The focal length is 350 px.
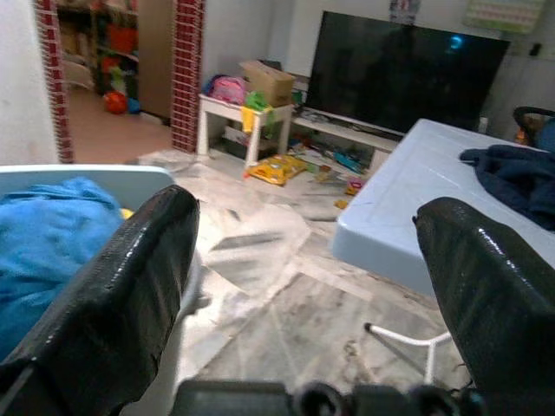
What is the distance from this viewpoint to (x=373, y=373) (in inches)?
41.03

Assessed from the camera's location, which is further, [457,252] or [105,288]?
[457,252]

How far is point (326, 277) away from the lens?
1391 mm

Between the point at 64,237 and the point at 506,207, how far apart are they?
0.562m

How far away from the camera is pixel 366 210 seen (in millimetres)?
404

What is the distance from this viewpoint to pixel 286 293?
50.38 inches

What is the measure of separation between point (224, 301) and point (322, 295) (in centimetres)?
36.2

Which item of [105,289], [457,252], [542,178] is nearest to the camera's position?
[105,289]

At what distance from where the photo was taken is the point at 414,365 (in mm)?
1094

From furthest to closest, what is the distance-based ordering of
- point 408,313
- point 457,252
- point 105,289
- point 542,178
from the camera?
point 408,313
point 542,178
point 457,252
point 105,289

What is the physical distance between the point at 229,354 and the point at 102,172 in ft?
2.216

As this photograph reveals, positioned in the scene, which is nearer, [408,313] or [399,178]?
[399,178]

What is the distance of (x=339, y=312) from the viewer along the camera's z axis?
1237 mm

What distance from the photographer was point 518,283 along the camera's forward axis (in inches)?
2.54

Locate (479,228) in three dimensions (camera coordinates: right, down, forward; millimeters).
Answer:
(45, 5, 78)

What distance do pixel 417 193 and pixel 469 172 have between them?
0.199m

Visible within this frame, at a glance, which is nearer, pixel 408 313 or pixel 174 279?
pixel 174 279

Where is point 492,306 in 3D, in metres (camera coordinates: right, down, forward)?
(0.043, 0.020, 0.070)

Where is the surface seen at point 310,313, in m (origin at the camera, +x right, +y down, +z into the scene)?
(0.117, 0.373, 1.210)

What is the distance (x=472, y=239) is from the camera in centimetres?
7.7

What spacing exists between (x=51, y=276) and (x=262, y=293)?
3.133 feet

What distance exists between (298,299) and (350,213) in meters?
0.927

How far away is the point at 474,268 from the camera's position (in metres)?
0.075
